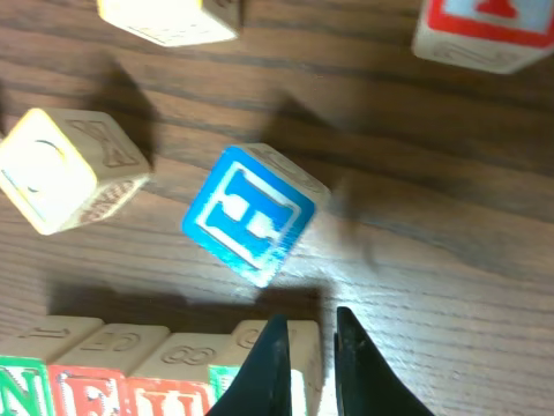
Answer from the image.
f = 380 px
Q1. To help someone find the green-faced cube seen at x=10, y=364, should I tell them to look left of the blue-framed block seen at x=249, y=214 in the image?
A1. yes

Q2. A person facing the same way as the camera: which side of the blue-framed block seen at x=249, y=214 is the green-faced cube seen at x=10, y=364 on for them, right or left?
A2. left

